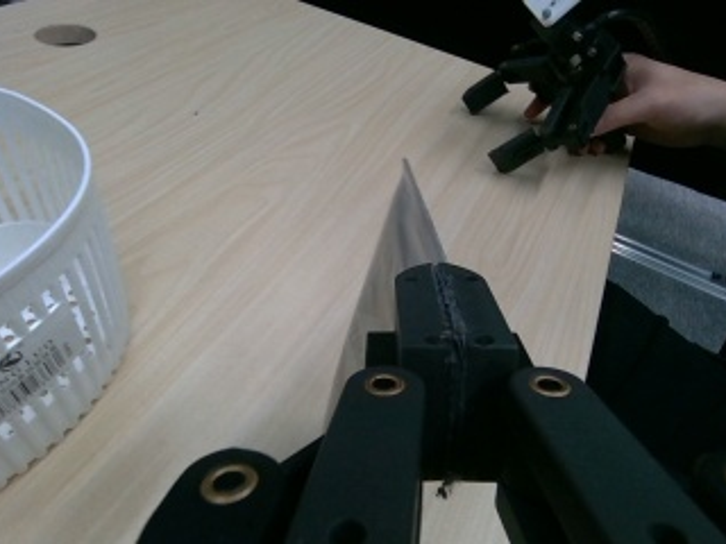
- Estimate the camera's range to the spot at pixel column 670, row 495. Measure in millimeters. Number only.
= 49
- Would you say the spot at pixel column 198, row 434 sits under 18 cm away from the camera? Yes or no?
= No
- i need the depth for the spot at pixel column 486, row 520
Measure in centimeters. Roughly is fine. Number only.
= 22
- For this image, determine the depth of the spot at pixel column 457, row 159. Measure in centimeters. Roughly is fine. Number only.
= 41
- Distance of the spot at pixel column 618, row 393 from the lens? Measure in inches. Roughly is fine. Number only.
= 14
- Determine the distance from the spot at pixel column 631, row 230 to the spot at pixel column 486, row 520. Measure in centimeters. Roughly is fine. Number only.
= 149
